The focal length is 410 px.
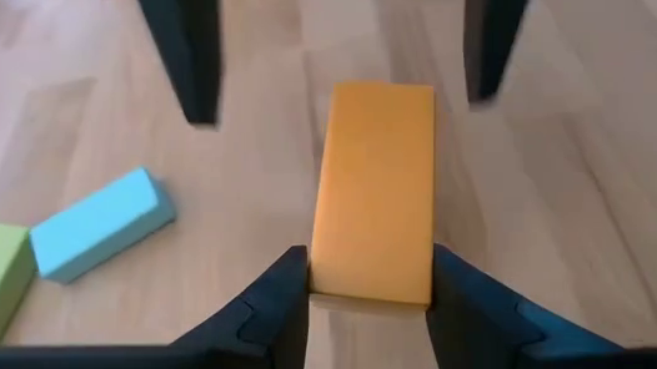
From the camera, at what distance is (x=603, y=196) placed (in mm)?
168

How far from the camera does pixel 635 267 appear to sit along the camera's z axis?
0.495ft

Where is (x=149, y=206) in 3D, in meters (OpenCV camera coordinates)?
(-0.082, 0.010, 0.184)

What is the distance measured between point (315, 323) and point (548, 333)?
11.0 centimetres

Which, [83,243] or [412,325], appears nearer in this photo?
[412,325]

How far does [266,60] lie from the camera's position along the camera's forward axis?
24.8 centimetres

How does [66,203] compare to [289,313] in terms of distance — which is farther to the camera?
[66,203]

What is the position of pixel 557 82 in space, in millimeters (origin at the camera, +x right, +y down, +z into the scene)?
(114, -51, 203)

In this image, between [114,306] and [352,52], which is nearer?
[114,306]

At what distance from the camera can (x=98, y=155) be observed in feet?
0.750

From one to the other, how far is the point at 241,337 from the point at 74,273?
6.27 inches

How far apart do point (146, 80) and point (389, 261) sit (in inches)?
8.86

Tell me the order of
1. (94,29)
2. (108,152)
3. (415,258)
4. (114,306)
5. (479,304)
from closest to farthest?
(479,304) < (415,258) < (114,306) < (108,152) < (94,29)

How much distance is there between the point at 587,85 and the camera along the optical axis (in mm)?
200

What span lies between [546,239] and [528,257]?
0.011m

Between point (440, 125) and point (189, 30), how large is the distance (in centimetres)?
14.2

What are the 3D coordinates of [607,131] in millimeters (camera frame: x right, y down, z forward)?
(127, -24, 184)

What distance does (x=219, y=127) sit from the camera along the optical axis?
22.4 centimetres

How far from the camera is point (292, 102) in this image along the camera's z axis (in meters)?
0.225

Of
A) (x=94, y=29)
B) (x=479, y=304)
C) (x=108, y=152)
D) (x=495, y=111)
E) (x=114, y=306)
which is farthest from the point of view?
(x=94, y=29)

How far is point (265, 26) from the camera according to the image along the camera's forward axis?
0.872 ft

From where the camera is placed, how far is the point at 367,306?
0.310ft
